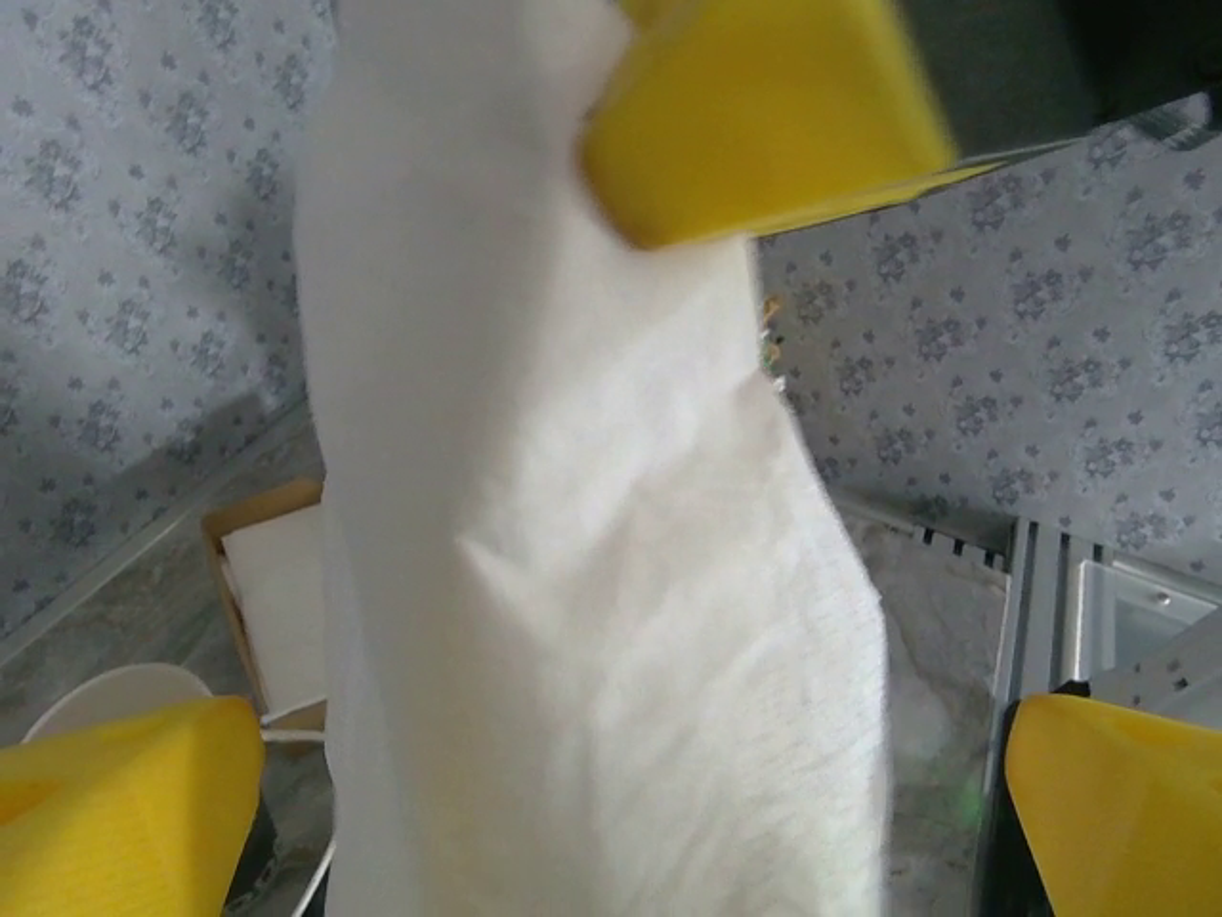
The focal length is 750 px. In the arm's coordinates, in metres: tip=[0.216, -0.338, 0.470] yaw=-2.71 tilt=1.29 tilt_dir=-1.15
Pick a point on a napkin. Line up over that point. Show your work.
Napkin: at (573, 574)
Spot straight below the gripper: (630, 741)
Gap right in the picture ≈ -0.007 m
Gap up in the picture ≈ 0.010 m
Picture right, in the arm's axes = (cos(yaw), sin(yaw)) = (cos(-2.71), sin(-2.71)) = (-0.908, -0.418)
Picture up, in the arm's axes = (-sin(yaw), cos(yaw)) = (0.418, -0.908)
Move = gap right × picture right + gap up × picture up = -0.007 × (-0.908, -0.418) + 0.010 × (0.418, -0.908) = (0.011, -0.006) m
Goal = tip + move = (0.216, -0.338) + (0.011, -0.006) = (0.227, -0.344) m
Distance to move = √(0.011² + (-0.006)²) = 0.013 m
Lined up to begin with (within 0.02 m)? 0.013 < 0.02, so yes
